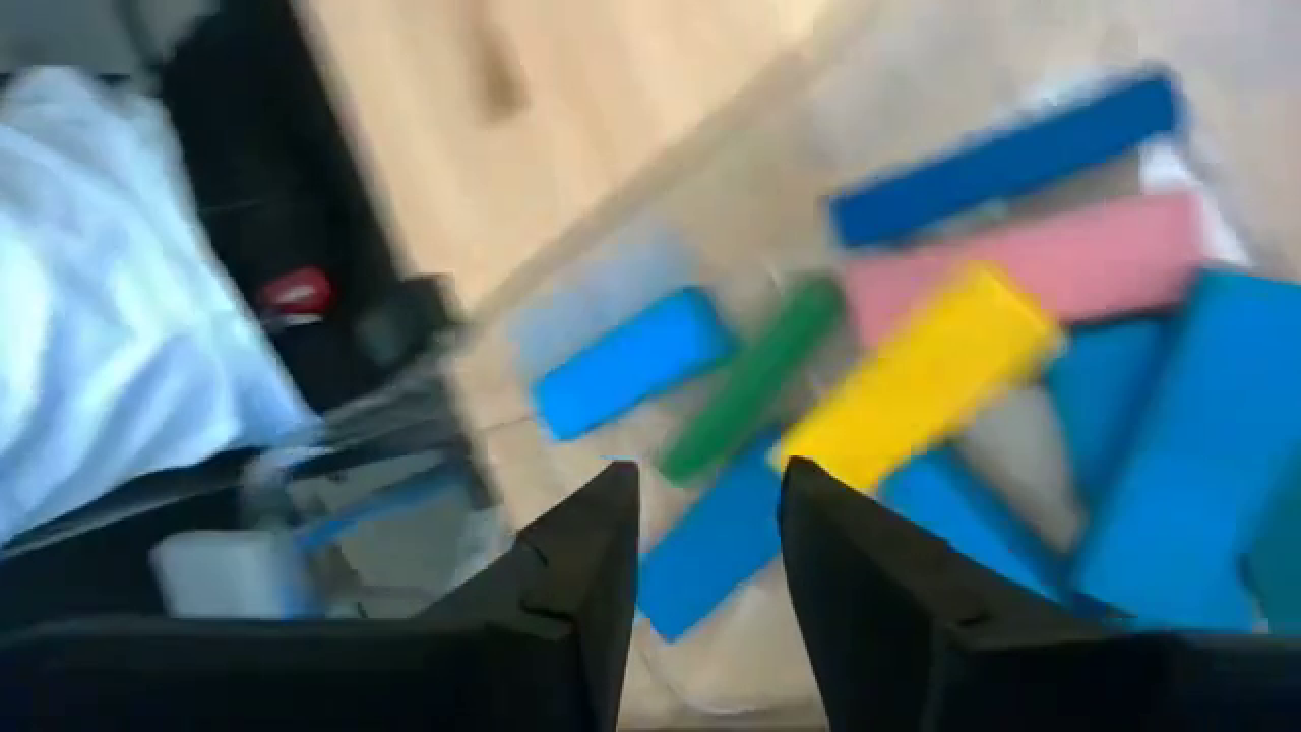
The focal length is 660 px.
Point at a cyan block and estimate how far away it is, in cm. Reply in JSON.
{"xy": [671, 344], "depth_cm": 20.8}
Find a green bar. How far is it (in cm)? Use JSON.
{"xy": [765, 364], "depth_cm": 19.7}
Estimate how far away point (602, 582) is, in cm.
6.8
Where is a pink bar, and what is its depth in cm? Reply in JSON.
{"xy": [1104, 261], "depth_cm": 14.4}
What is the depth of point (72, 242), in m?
0.543
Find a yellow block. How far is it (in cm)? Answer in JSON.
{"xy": [978, 338], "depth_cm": 15.3}
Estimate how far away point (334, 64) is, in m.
0.287
